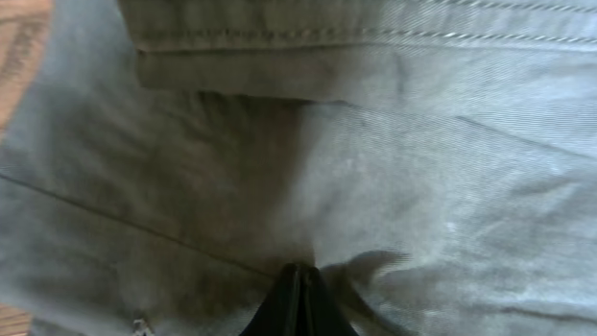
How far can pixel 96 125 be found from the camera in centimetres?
10.7

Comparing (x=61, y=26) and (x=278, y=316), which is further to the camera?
(x=61, y=26)

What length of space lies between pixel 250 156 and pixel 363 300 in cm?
5.8

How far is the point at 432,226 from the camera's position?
94 millimetres

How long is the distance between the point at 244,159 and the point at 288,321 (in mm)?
53

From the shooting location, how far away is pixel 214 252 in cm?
10.5

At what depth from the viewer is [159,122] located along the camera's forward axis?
10.4cm

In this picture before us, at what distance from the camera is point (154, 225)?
112mm

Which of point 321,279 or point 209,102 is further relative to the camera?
point 209,102

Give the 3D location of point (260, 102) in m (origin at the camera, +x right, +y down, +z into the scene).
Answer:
(-0.012, -0.021, 0.101)

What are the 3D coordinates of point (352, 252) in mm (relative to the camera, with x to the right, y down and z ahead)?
(17, 26, 96)

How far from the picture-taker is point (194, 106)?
0.103 metres

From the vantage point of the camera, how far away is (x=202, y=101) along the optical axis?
0.335 feet

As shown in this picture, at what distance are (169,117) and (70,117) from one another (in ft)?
0.115

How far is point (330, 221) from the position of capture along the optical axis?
9.6cm

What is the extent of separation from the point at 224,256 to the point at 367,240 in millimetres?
47

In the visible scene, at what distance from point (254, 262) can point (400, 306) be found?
0.158 feet

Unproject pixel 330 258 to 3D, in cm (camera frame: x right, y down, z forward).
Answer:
(1.0, 2.9, 9.8)

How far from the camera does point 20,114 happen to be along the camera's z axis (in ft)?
0.349

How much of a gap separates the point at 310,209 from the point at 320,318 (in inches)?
1.51
